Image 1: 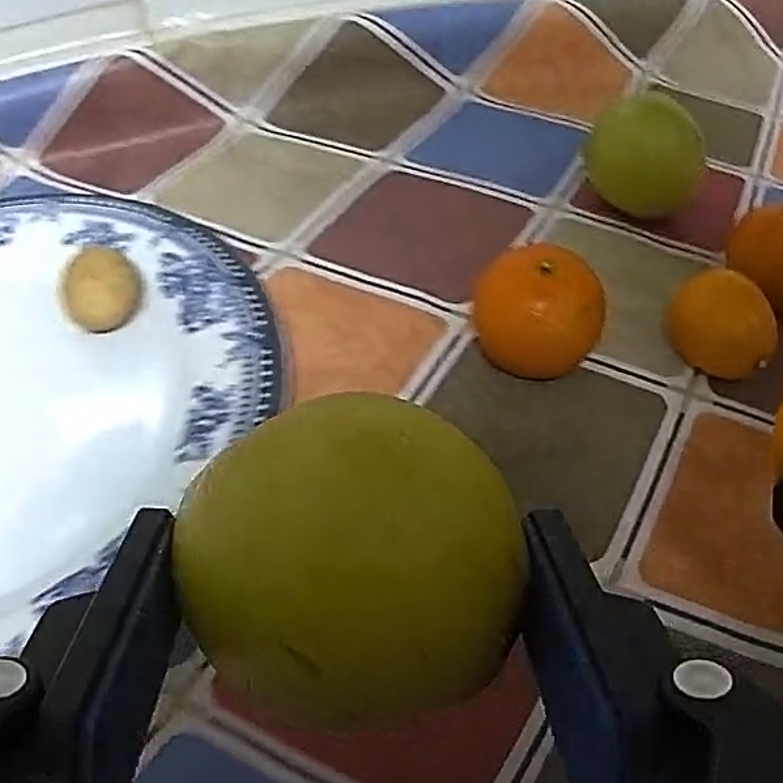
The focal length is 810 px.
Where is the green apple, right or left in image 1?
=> right
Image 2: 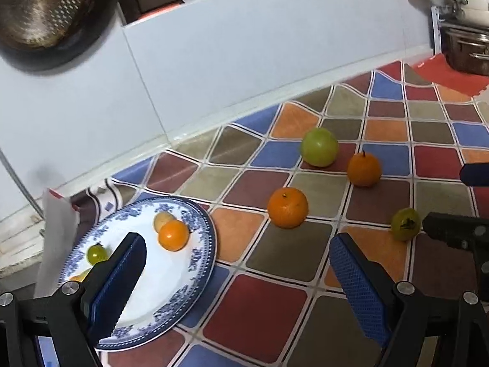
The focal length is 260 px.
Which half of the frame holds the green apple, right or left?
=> right
